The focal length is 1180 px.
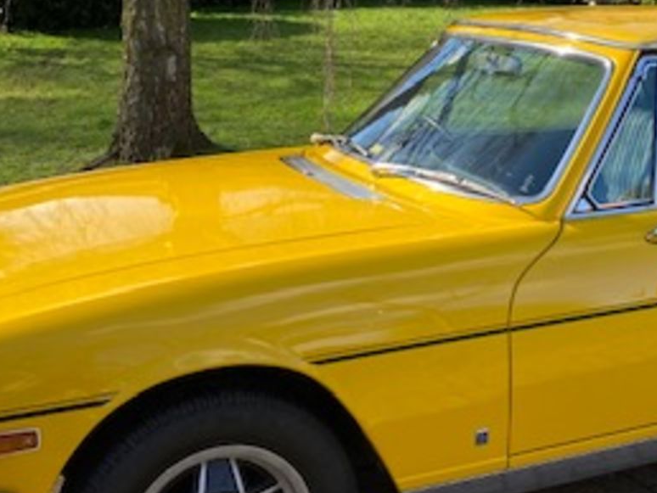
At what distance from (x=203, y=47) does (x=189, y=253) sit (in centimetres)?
1099

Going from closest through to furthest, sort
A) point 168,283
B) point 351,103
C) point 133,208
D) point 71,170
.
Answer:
point 168,283 → point 133,208 → point 71,170 → point 351,103

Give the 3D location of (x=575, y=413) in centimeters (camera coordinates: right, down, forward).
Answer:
(67, 45, 317)

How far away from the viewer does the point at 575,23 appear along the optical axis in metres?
3.68

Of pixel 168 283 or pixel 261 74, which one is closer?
pixel 168 283

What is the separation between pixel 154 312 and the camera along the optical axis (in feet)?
9.16

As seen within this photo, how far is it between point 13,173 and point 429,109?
515 cm

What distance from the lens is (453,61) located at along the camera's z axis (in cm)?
399

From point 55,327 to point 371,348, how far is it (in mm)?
734

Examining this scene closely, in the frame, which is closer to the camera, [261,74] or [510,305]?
[510,305]

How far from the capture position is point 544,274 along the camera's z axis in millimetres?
3065

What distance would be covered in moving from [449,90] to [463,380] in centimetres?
123

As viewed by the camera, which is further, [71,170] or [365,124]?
[71,170]

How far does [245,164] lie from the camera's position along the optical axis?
13.8ft

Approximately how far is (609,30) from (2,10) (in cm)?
1221

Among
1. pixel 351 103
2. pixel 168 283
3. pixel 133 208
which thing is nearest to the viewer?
pixel 168 283

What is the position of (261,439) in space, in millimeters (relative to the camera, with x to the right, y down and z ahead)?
(-153, 458, 2888)

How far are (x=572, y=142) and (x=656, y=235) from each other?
350 millimetres

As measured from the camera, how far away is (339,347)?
114 inches

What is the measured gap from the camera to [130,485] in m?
2.80

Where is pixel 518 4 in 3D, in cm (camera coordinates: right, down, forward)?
(310, -396, 1893)

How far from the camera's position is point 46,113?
34.5 feet

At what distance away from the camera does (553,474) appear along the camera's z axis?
10.5ft
